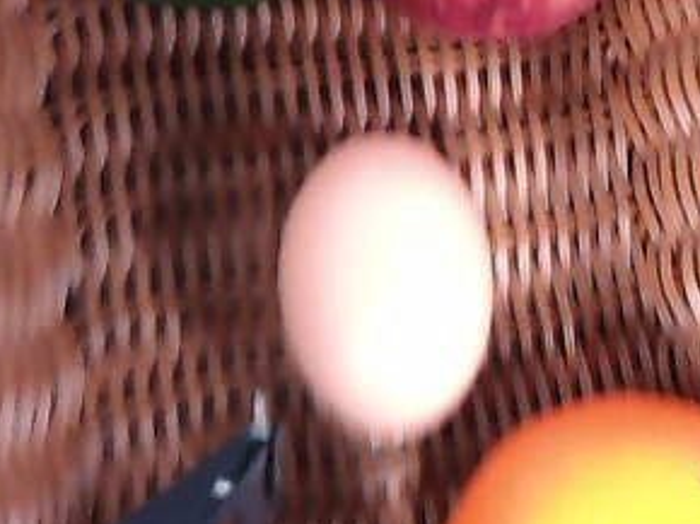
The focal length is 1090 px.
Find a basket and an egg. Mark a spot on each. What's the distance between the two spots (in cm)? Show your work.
Basket: at (39, 172), depth ≈ 23.1 cm
Egg: at (385, 245), depth ≈ 21.2 cm
Difference in the image plane ≈ 7.6 cm
Depth difference = 23.1 − 21.2 = 1.9 cm
Straight-line distance = √(difference in the image plane² + depth difference²) = √(7.6² + 1.9²) = 7.8 cm
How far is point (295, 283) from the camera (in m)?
0.218
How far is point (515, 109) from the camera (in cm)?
26.2
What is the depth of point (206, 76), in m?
0.250
